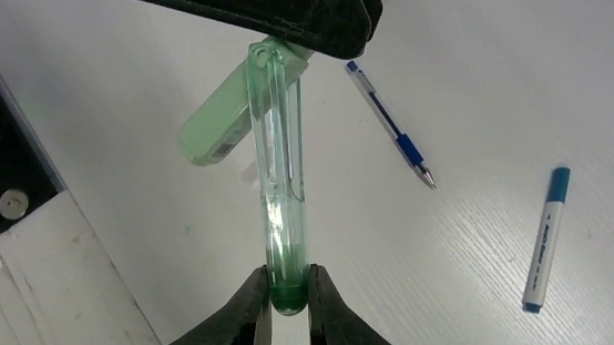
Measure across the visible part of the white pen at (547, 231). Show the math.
Real size ≈ 12.1 cm
Edge pixels: (530, 311), (562, 168)
Size in the image = √((562 - 530)² + (311 - 168)²) = 147 px
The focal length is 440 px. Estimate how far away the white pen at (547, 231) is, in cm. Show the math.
Distance = focal length · real size / size in the image = 440 · 12.1 / 147 = 36.2 cm
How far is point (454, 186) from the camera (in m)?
0.37
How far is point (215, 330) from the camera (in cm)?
9.0
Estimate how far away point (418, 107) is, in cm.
38.8
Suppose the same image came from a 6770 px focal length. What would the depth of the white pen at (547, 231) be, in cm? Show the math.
Distance = focal length · real size / size in the image = 6770 · 12.1 / 147 = 557.3 cm
